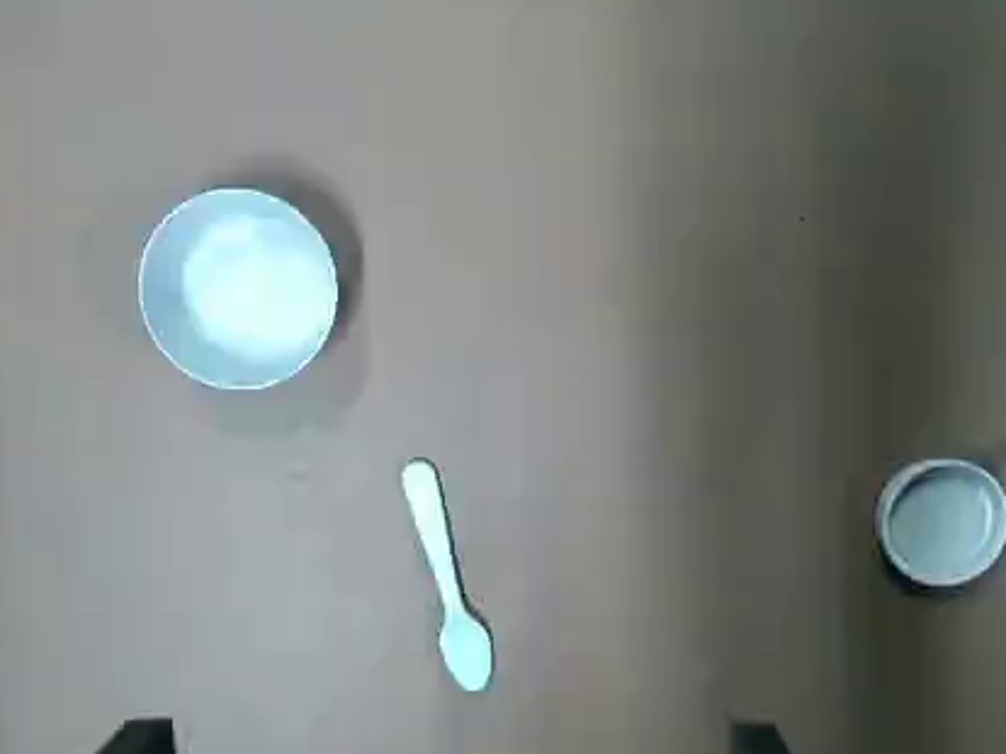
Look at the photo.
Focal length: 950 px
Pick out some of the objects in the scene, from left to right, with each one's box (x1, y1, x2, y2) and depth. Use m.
light blue bowl: [139, 190, 338, 389], 0.599 m
light green spoon: [401, 460, 493, 693], 0.636 m

